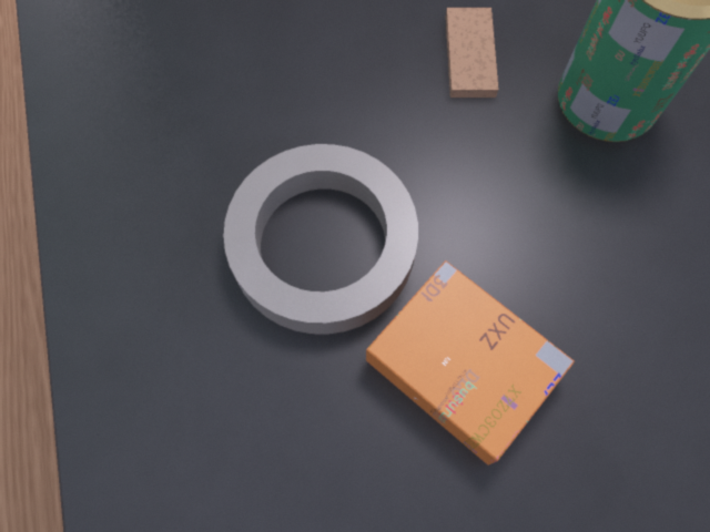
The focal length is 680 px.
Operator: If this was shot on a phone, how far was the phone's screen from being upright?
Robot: 70 deg
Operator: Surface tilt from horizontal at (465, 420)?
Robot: 0 deg
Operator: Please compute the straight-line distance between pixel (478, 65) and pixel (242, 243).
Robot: 7.8 inches
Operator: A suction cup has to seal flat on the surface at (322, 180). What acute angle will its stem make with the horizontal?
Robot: 0 deg
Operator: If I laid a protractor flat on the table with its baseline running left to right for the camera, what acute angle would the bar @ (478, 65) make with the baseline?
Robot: 90 deg
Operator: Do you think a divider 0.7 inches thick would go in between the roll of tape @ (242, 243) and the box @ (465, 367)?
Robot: nope
